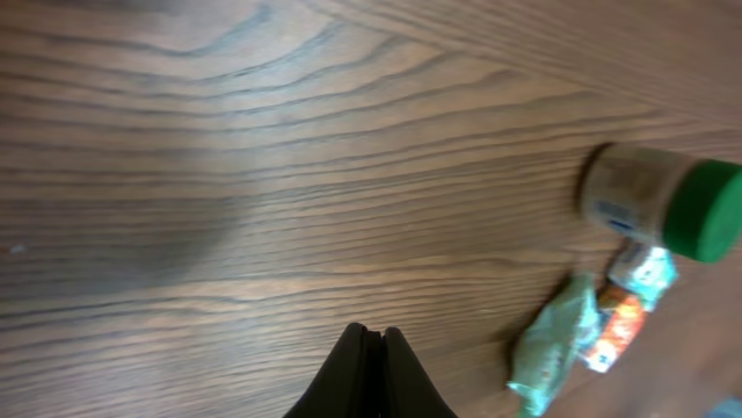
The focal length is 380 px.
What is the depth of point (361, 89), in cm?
17.8
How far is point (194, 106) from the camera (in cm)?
14.7
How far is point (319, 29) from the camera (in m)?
0.16
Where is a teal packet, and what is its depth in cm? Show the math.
Position in the image: (562, 331)
Edges: (519, 393), (593, 288)
Apparent size = √((593 - 519)² + (393 - 288)²) = 128 px
Physical size ≈ 10.7 cm
Distance = focal length · physical size / apparent size = 380 · 10.7 / 128 = 31.8 cm
